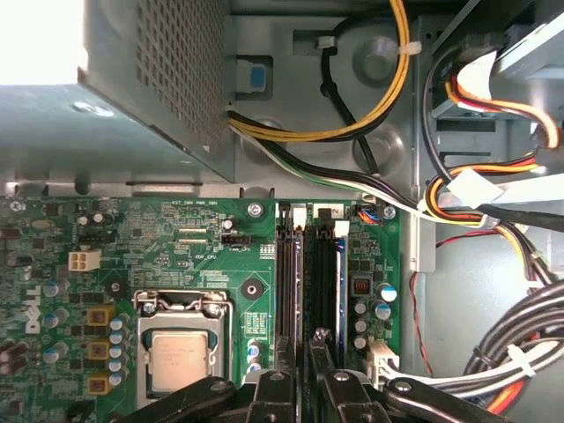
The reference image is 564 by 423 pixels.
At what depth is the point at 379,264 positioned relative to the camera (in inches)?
7.47

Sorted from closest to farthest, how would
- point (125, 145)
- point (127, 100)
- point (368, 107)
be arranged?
point (127, 100) → point (125, 145) → point (368, 107)

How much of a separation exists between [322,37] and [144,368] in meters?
0.208

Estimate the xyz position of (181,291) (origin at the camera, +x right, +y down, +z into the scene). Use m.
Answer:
(-0.053, 0.040, 0.189)

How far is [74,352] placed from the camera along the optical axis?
19.0 cm

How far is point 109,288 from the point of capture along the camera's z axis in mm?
190

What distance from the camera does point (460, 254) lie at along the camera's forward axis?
20.3cm

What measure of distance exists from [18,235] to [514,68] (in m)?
0.249

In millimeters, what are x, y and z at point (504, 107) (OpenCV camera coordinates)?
(82, -40, 126)

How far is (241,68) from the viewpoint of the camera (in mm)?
202

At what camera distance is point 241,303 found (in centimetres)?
19.0

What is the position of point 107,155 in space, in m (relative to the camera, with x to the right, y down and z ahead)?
(-0.056, -0.020, 0.113)

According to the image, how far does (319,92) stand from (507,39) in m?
0.097

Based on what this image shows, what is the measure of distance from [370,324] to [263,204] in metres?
0.084

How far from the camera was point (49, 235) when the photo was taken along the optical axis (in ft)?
0.629

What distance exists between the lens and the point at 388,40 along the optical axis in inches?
7.88

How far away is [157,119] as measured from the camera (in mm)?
80

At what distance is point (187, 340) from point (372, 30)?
20.2cm

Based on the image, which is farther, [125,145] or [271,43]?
[271,43]

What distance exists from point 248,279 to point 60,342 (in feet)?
0.360

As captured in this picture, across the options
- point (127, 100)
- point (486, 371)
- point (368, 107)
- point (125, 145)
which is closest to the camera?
point (127, 100)

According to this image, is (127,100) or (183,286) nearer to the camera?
(127,100)

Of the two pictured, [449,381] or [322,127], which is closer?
[449,381]
